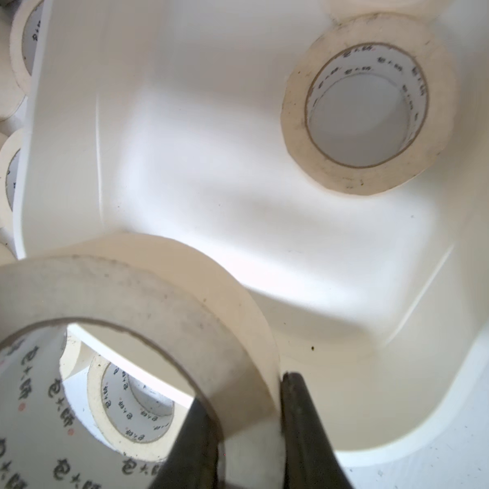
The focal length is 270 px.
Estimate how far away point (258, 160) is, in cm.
24.9
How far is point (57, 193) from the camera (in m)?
0.250
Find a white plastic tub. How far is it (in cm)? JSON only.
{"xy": [387, 280], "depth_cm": 22.4}
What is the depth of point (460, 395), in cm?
13.8
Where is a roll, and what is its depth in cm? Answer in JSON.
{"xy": [371, 97], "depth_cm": 22.3}
